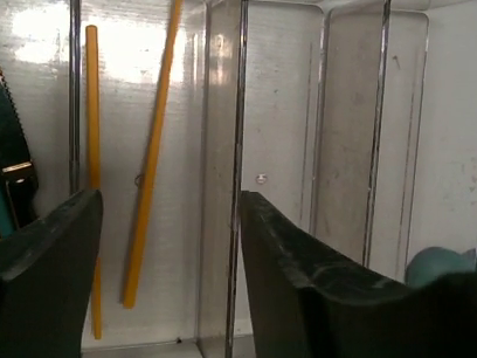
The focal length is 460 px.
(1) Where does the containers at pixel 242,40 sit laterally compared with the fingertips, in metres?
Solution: right 0.032
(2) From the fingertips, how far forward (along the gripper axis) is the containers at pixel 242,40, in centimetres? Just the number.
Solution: 9.8
